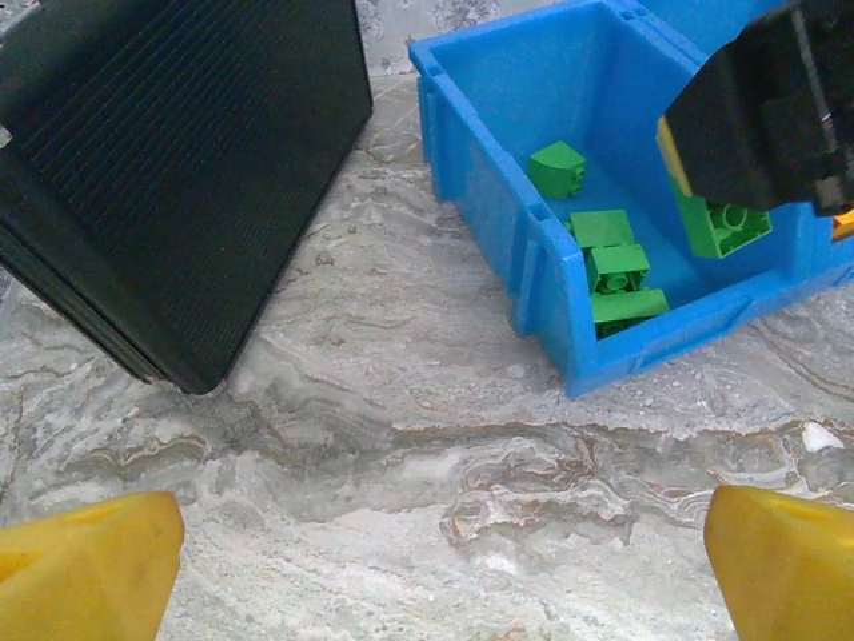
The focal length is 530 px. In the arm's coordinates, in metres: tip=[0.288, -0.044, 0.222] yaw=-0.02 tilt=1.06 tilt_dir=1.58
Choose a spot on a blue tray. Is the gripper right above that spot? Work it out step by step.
Blue tray: at (585, 74)
Where the gripper would land: (458, 626)
Offset right in the picture ≈ 0.103 m
Offset up in the picture ≈ 0.354 m
Picture right, in the arm's axes = (cos(yaw), sin(yaw)) = (cos(-0.02), sin(-0.02)) = (1.000, -0.020)
Picture up, in the arm's axes = (-sin(yaw), cos(yaw)) = (0.020, 1.000)
Move = offset right * picture right + offset up * picture up = 0.103 * (1.000, -0.020) + 0.354 * (0.020, 1.000) = (0.110, 0.352) m
Target = tip + move = (0.288, -0.044) + (0.110, 0.352) = (0.398, 0.308) m
Length of the move = sqrt(0.110^2 + 0.352^2) = 0.369 m
Lined up (within 0.02 m)? 0.369 >= 0.02, so no
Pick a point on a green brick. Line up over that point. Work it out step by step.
Green brick: at (555, 167)
Where the gripper would land: (458, 626)
Offset right in the picture ≈ 0.078 m
Offset up in the picture ≈ 0.292 m
Picture right, in the arm's axes = (cos(yaw), sin(yaw)) = (cos(-0.02), sin(-0.02)) = (1.000, -0.020)
Picture up, in the arm's axes = (-sin(yaw), cos(yaw)) = (0.020, 1.000)
Move = offset right * picture right + offset up * picture up = 0.078 * (1.000, -0.020) + 0.292 * (0.020, 1.000) = (0.084, 0.290) m
Target = tip + move = (0.288, -0.044) + (0.084, 0.290) = (0.372, 0.246) m
Length of the move = sqrt(0.084^2 + 0.290^2) = 0.302 m
Lined up before the move (within 0.02 m)? 0.302 >= 0.02, so no
